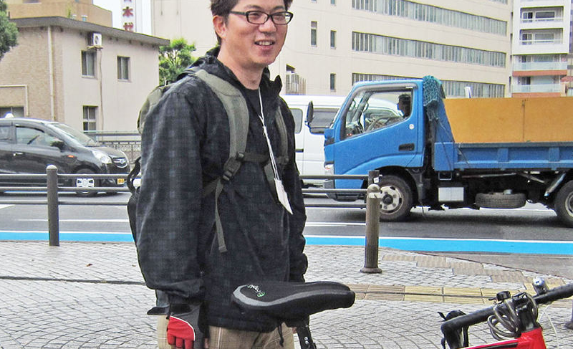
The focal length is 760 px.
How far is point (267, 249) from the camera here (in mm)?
2390

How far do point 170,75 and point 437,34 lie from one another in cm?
3201

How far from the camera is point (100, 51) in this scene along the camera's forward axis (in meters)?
34.8

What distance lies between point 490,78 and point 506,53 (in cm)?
477

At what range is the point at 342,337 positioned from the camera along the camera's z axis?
5.39m

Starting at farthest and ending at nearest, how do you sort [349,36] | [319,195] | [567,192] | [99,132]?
[349,36] → [99,132] → [567,192] → [319,195]

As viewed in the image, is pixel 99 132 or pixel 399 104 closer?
pixel 399 104

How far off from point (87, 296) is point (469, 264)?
4331 millimetres

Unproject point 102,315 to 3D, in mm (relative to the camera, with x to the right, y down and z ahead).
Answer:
(-1459, 1121, 5951)

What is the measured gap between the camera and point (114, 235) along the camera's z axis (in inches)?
437

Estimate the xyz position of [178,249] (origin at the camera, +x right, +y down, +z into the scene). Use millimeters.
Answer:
(-309, 214, 2171)

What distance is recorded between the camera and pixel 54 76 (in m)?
32.7

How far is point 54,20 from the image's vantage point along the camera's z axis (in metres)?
31.9

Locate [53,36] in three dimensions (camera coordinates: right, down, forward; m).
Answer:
(-10.01, -5.95, 32.40)

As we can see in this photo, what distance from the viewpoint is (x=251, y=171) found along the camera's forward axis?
93.2 inches

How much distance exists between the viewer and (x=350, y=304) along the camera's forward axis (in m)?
2.11

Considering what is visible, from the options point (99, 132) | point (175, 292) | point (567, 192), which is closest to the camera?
point (175, 292)

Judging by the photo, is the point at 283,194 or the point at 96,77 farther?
the point at 96,77

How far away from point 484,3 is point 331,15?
2469cm

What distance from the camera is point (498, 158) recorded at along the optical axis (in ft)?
39.4

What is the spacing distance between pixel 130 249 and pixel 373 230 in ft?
10.2

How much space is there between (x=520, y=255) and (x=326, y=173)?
16.6 feet

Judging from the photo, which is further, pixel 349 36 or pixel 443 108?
pixel 349 36
